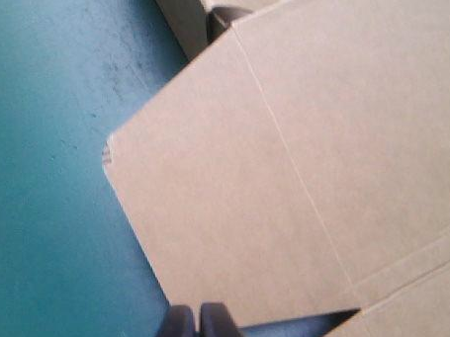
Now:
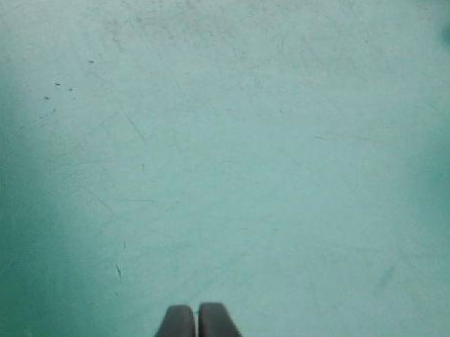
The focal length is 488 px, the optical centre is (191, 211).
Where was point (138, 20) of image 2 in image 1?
[138, 65]
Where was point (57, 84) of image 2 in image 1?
[62, 141]
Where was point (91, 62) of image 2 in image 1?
[93, 116]
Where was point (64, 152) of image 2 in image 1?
[72, 217]
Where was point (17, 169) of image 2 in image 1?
[30, 234]
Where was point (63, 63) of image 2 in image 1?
[67, 116]
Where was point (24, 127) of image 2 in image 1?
[33, 189]
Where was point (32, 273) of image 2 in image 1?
out of view
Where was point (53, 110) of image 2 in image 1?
[60, 170]
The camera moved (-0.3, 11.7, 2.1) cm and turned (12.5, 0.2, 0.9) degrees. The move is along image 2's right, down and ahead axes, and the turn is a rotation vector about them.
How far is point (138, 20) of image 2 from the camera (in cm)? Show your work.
In image 1: (138, 65)
Lens distortion: small
Corrected for the turn = (138, 65) rotated by (-12.5, -0.2, -0.9) degrees = (137, 176)
Disparity in y = 176 - 20 = 156 px
Pixels from centre = 176 - 211 = -35 px
Depth = (focal length × move down - pixels from centre × move ahead) / disparity = (488 × 11.7 - (-35) × 2.1) / 156 = (5709.6 - (-73.5)) / 156 = 5783.1 / 156 = 37.1 cm
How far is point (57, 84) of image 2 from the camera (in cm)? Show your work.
In image 1: (62, 141)
Lens distortion: small
Corrected for the turn = (62, 141) rotated by (-12.5, -0.2, -0.9) degrees = (61, 250)
Disparity in y = 250 - 84 = 166 px
Pixels from centre = 250 - 211 = 39 px
Depth = (focal length × move down - pixels from centre × move ahead) / disparity = (488 × 11.7 - 39 × 2.1) / 166 = (5709.6 - 81.9) / 166 = 5627.7 / 166 = 33.9 cm
